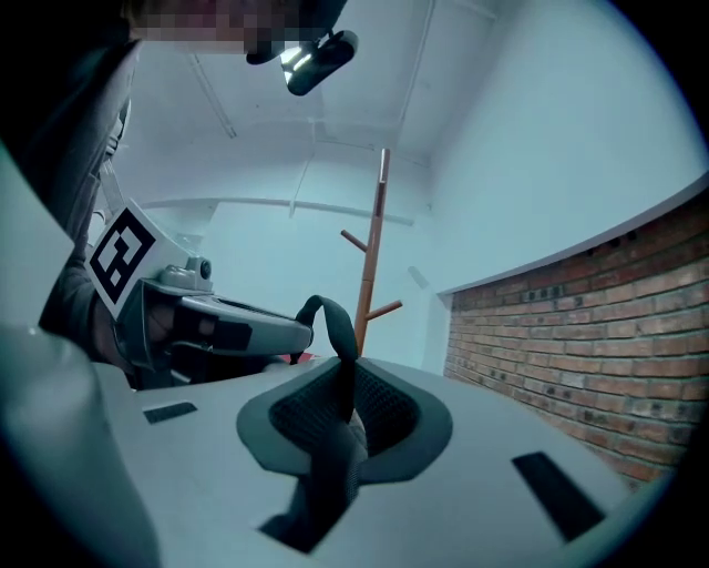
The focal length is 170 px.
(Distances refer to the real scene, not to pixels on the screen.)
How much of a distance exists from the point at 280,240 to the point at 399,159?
168.0 cm

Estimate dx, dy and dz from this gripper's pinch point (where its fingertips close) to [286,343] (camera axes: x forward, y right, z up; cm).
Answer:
(0.8, -4.1, 0.6)

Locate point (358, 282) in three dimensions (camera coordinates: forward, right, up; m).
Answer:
(1.471, 0.062, -0.020)

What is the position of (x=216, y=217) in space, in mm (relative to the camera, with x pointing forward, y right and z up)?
(1549, -1539, 709)

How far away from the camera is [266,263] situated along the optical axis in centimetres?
146.6

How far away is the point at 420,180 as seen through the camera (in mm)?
1689

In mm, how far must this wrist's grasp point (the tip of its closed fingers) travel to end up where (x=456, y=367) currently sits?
1336

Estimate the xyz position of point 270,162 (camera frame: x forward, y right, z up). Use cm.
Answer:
(167.8, -97.7, 142.9)

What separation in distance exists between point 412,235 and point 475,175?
0.779 m

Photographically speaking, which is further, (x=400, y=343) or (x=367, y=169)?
(x=367, y=169)

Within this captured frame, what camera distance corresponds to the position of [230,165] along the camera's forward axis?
1.673m

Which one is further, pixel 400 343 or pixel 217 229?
pixel 217 229

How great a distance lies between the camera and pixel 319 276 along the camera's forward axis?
146.5 centimetres

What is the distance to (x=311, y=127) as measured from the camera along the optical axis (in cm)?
151.1

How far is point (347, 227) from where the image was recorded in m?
1.571

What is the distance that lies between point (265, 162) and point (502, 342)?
2.776 metres

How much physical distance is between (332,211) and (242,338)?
5.505 feet

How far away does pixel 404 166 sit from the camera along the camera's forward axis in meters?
1.718

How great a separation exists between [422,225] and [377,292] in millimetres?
828

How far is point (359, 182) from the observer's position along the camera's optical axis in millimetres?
1645

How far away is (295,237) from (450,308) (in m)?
1.533

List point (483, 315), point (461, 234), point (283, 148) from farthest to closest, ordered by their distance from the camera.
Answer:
point (283, 148) → point (461, 234) → point (483, 315)

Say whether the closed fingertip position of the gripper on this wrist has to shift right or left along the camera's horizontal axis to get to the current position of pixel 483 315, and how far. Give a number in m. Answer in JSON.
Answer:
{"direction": "right", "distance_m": 0.856}

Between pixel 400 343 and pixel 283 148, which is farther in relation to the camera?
pixel 283 148

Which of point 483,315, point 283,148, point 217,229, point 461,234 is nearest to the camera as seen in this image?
point 483,315

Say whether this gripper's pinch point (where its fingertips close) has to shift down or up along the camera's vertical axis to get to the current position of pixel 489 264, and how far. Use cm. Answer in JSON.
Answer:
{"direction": "up", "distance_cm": 14.0}

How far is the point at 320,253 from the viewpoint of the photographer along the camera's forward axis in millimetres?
1508
